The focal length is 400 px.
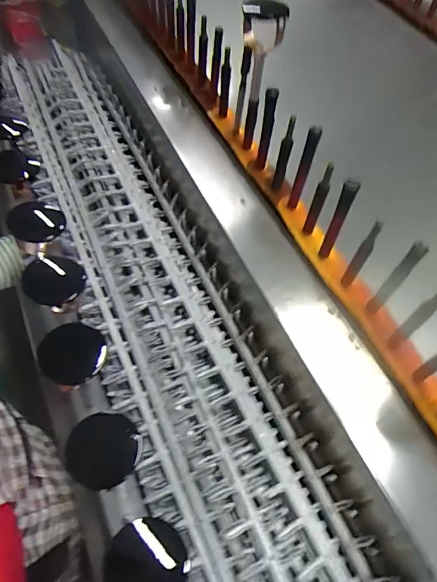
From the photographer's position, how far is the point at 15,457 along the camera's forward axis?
1.360ft

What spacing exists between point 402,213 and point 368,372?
2.357ft

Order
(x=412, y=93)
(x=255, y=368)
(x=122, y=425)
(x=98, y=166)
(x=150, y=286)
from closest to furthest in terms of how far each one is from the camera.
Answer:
1. (x=122, y=425)
2. (x=255, y=368)
3. (x=150, y=286)
4. (x=98, y=166)
5. (x=412, y=93)

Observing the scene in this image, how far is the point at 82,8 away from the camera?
1072 mm

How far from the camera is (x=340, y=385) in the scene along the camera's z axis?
524mm

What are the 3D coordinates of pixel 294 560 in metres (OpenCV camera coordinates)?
(0.101, 0.356, 0.526)

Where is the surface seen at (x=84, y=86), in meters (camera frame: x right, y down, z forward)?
(-0.354, -0.541, 1.053)

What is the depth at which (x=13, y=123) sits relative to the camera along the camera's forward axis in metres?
0.611

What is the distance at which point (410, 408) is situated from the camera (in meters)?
0.490

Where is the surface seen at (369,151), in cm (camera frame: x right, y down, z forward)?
(40.9, -37.7, 107.5)

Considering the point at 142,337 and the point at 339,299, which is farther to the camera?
the point at 142,337

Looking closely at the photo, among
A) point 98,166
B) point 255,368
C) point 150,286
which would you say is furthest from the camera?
point 98,166

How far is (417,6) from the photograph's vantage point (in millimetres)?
992

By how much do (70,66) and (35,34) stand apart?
0.853 ft

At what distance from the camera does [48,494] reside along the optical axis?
1.494ft

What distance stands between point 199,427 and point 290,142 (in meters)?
0.446

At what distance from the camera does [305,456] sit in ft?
1.898

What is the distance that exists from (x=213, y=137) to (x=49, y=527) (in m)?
0.661

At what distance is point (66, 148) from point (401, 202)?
86.8cm

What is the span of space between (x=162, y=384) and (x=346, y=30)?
1052 millimetres

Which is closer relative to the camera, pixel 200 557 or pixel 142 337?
pixel 200 557

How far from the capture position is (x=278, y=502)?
55.3 centimetres

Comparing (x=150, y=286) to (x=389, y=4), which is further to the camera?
(x=389, y=4)
